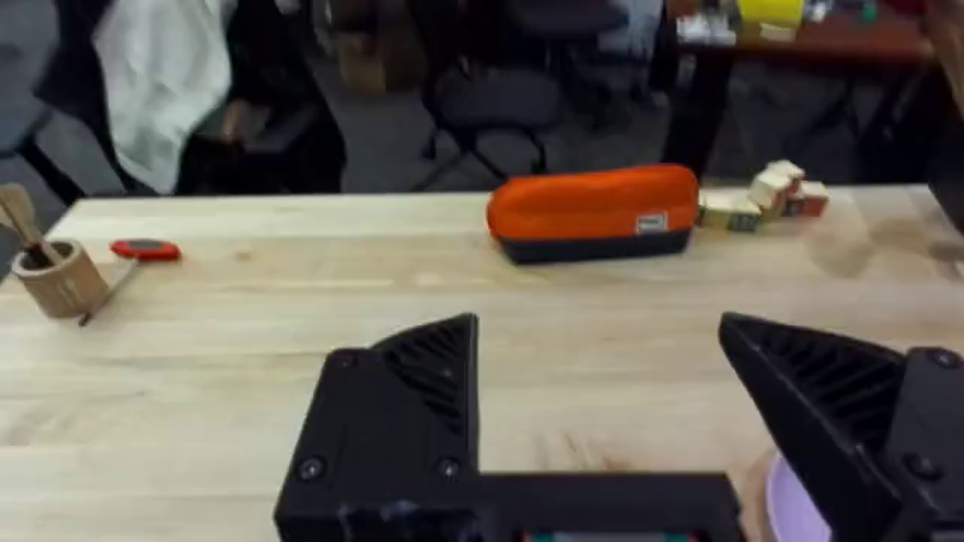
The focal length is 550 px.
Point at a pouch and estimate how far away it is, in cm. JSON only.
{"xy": [594, 211], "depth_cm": 58.3}
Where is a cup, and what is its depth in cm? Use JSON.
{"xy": [62, 279], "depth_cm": 49.2}
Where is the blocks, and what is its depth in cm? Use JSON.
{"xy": [768, 196], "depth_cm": 60.2}
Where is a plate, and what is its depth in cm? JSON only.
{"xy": [784, 505], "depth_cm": 38.4}
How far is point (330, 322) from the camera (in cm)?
51.1
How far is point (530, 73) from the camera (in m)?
1.715
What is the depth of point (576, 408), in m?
0.447
